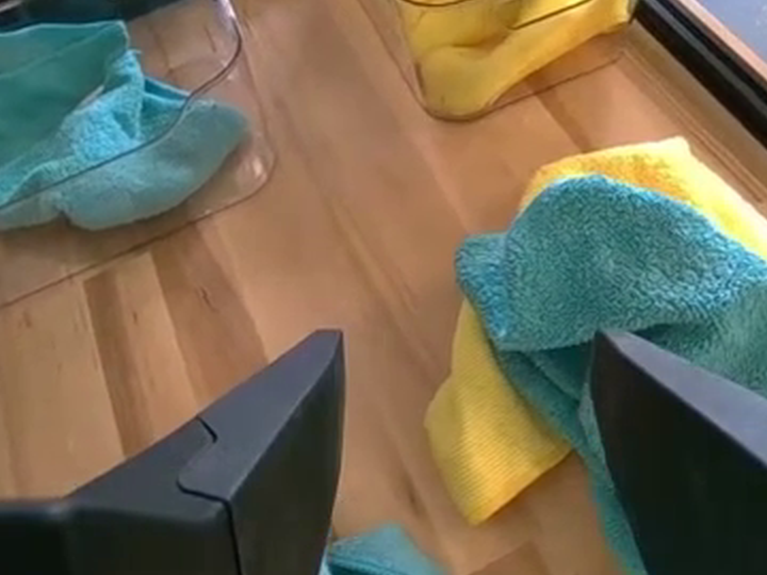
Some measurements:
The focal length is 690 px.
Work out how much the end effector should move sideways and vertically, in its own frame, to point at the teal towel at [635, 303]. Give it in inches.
3.2 inches right / 2.8 inches down
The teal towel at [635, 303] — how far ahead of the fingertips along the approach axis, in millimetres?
163 millimetres
